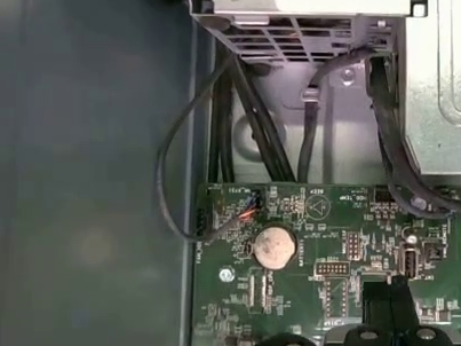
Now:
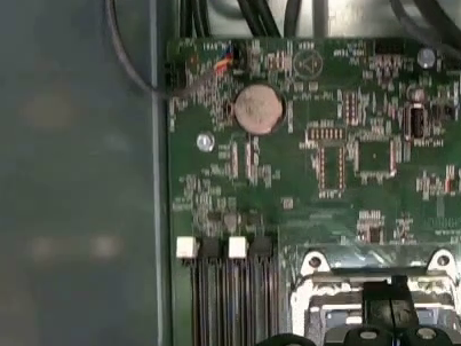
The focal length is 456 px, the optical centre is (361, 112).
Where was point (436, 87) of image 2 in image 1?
[427, 228]
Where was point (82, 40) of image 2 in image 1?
[139, 211]
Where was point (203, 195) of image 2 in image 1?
[222, 322]
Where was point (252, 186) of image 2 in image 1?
[265, 314]
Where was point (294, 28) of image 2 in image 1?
[306, 171]
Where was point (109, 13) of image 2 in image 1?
[159, 182]
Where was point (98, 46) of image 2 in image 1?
[149, 210]
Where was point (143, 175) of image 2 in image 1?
[173, 308]
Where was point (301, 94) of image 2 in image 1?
[311, 233]
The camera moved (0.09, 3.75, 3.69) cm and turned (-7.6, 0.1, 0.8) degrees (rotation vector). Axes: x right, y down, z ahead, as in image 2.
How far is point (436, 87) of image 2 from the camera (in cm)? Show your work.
Same point in image 1: (427, 228)
Lens distortion: small
With the camera's turn undone = (427, 228) rotated by (7.6, -0.1, -0.8) degrees = (426, 164)
Shift in y = 164 - 87 = 77 px
Pixels from centre = 164 - 112 = 52 px
Depth = (focal length × move down - pixels from centre × move ahead) / shift = (456 × 3.75 - 52 × 3.69) / 77 = (1710 - 191.88) / 77 = 1518.12 / 77 = 19.7 cm
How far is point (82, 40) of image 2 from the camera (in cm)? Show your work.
Same point in image 1: (139, 211)
Lens distortion: small
With the camera's turn undone = (139, 211) rotated by (7.6, -0.1, -0.8) degrees = (143, 152)
Shift in y = 152 - 40 = 112 px
Pixels from centre = 152 - 112 = 40 px
Depth = (focal length × move down - pixels from centre × move ahead) / shift = (456 × 3.75 - 40 × 3.69) / 112 = (1710 - 147.6) / 112 = 1562.4 / 112 = 14.0 cm
